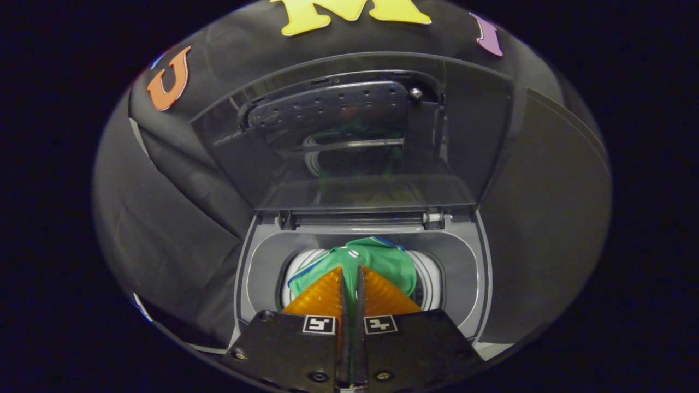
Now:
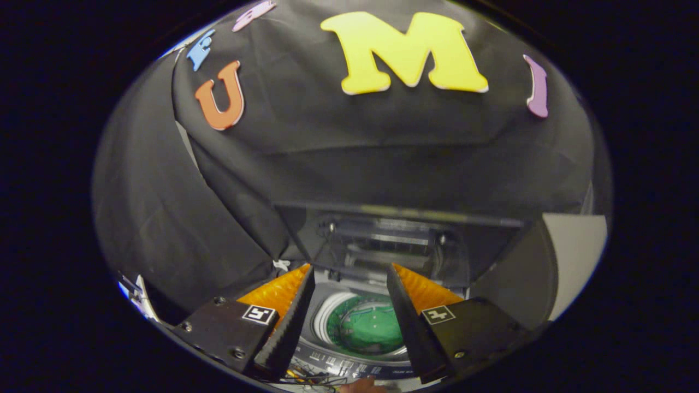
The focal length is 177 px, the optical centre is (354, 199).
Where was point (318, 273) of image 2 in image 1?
[267, 224]
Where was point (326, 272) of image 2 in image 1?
[276, 219]
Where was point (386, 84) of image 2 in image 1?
[327, 22]
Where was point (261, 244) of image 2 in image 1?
[225, 225]
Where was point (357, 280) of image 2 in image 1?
[321, 221]
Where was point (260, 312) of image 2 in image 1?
on the gripper
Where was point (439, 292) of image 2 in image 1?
on the gripper
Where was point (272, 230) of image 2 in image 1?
[233, 207]
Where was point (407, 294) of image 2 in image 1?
on the gripper
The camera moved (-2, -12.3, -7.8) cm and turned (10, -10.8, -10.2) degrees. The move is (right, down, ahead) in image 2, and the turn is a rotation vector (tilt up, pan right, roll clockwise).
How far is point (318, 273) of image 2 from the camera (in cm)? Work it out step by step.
Same point in image 1: (267, 224)
Lens distortion: too large to triangulate
Estimated depth ≈ 36.2 cm
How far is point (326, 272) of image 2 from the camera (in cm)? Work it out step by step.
Same point in image 1: (276, 219)
Lens distortion: too large to triangulate
Estimated depth ≈ 35.3 cm
